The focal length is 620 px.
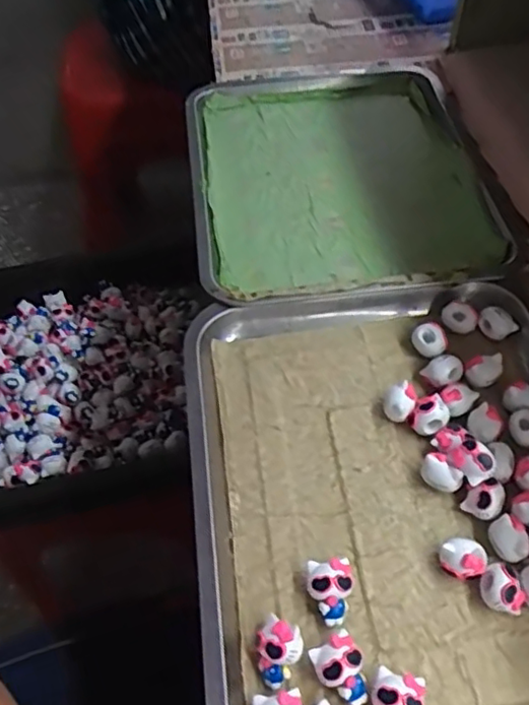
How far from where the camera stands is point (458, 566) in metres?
0.35

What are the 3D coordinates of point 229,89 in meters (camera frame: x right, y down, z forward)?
(-0.037, -0.277, 0.659)

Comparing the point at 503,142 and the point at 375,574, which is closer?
the point at 375,574

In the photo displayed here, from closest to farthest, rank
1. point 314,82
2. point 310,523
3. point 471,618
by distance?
point 471,618
point 310,523
point 314,82

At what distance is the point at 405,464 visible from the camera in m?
0.40

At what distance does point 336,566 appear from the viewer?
0.35 meters

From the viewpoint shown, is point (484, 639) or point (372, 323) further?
point (372, 323)

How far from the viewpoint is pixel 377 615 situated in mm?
350

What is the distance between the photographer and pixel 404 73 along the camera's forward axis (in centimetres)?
65.7

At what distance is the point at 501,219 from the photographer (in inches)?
20.82

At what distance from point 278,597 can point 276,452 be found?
9.3 cm

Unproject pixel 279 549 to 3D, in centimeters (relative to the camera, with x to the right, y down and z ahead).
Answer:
(0.9, 11.9, 37.3)

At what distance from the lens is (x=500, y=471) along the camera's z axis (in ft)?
1.26

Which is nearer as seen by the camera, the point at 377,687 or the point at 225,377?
the point at 377,687

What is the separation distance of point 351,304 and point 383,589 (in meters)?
0.21

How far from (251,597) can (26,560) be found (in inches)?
18.01

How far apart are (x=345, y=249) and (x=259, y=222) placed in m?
0.08

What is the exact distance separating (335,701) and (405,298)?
279mm

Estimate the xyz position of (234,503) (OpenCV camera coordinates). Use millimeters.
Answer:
(-19, 95, 388)

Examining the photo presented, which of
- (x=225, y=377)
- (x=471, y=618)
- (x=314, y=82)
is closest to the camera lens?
(x=471, y=618)

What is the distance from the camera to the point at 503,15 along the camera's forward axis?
673 mm

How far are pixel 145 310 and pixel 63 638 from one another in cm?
38.3

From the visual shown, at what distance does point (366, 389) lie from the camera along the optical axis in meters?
0.44
